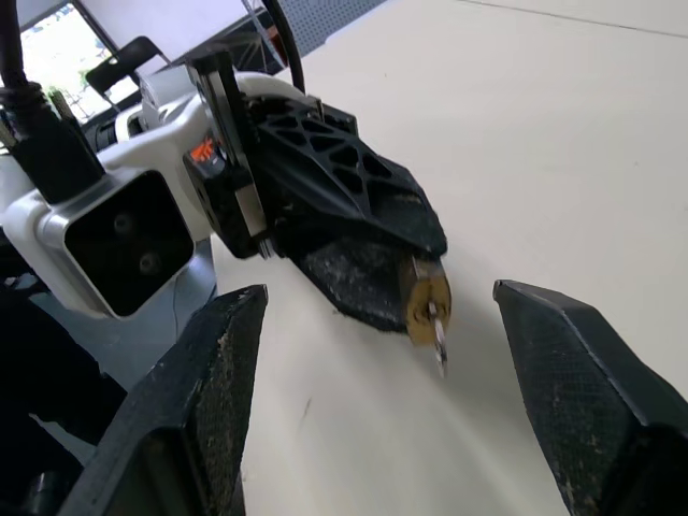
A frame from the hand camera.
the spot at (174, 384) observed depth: 6.2 cm
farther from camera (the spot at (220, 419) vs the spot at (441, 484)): the spot at (441, 484)
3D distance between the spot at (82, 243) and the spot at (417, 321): 10.3 cm
